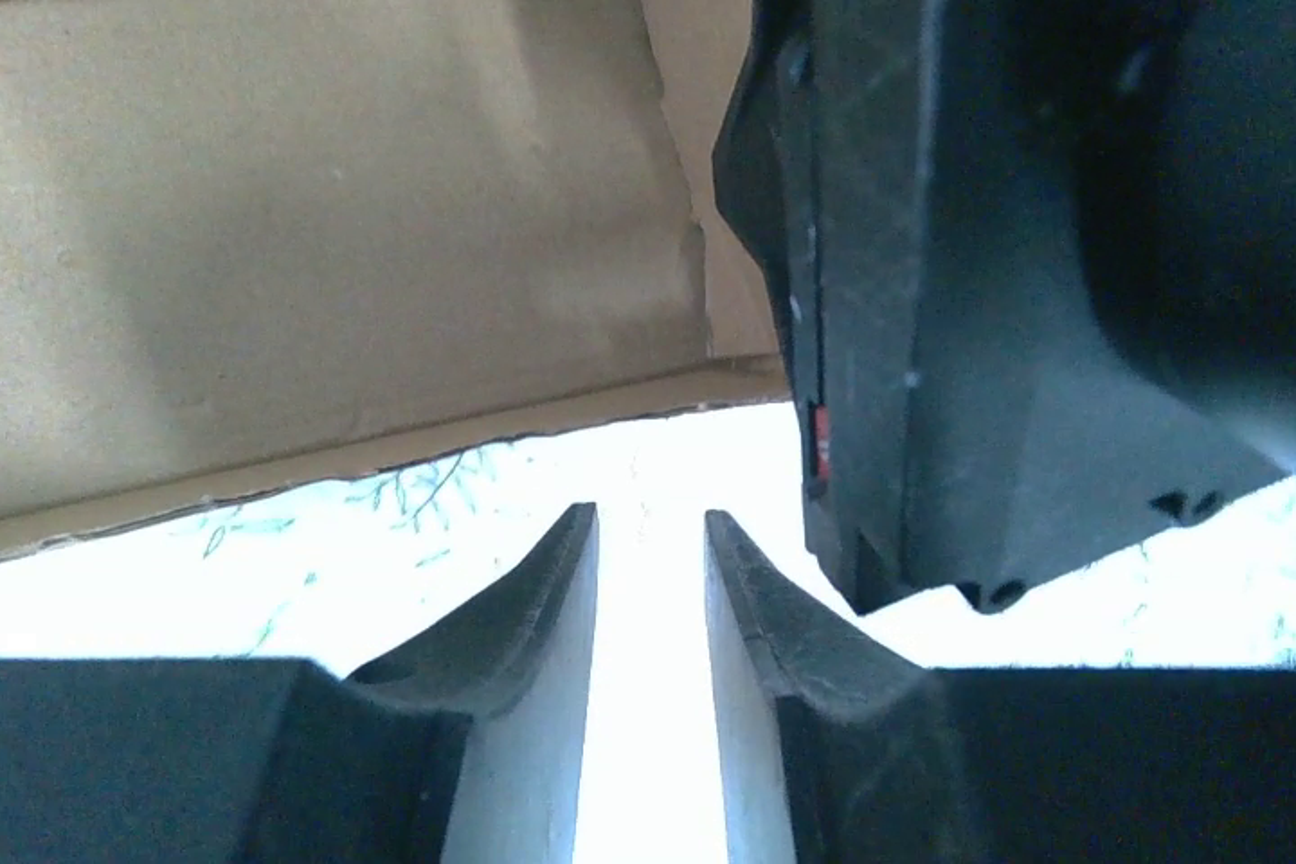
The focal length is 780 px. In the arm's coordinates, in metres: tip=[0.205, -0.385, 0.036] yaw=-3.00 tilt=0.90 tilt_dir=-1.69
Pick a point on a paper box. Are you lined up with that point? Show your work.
Paper box: at (288, 234)
Spot straight below the gripper: (614, 522)
Gap right in the image: about -0.067 m
Gap up in the image: about 0.060 m
Image right, in the arm's axes = (cos(yaw), sin(yaw)) = (cos(-3.00), sin(-3.00)) = (-0.990, -0.141)
Image up, in the arm's axes = (-sin(yaw), cos(yaw)) = (0.141, -0.990)
Move = gap right * image right + gap up * image up = -0.067 * (-0.990, -0.141) + 0.060 * (0.141, -0.990) = (0.075, -0.050) m
New position = tip + move = (0.205, -0.385) + (0.075, -0.050) = (0.280, -0.435) m
Distance to move = sqrt(0.075^2 + (-0.050)^2) = 0.090 m
Lined up (within 0.02 m)? 0.090 >= 0.02, so no
